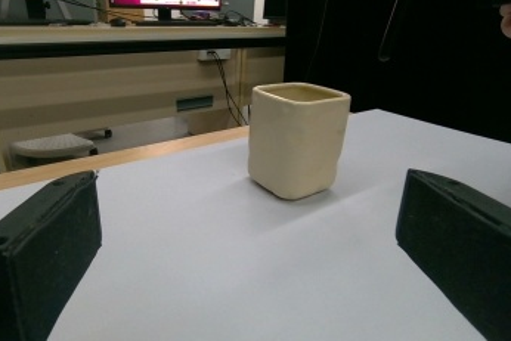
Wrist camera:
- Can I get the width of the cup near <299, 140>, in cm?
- The cup near <299, 140>: about 9.7 centimetres.
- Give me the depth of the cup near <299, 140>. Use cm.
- Approximately 30.3 centimetres.
